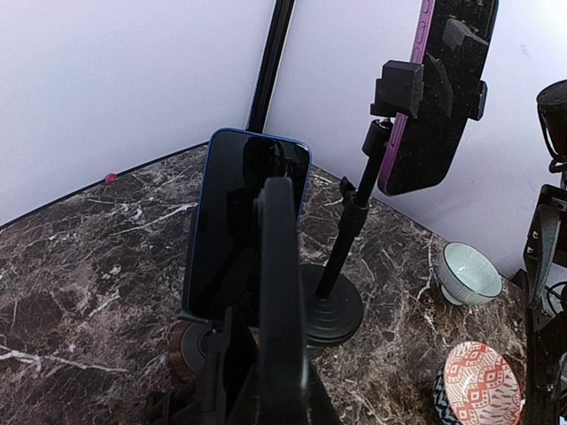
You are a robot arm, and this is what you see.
1. How much more depth does point (510, 70) have than point (375, 384)? (in inches) Answer in JSON.
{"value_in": 4.9}
2. Tell me how far it is between point (344, 111) and point (513, 377). (in inches) Answer in JSON.
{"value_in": 23.0}
3. Verify: point (55, 50) has smaller depth from the camera than point (513, 377). Answer in JSON.
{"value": false}
4. Please report the distance between the lens and point (489, 17). (in inches) Answer in JSON.
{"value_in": 4.8}
5. Please tell me the depth of point (53, 374) as seen from the camera. (in inches) Answer in JSON.
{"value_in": 7.9}
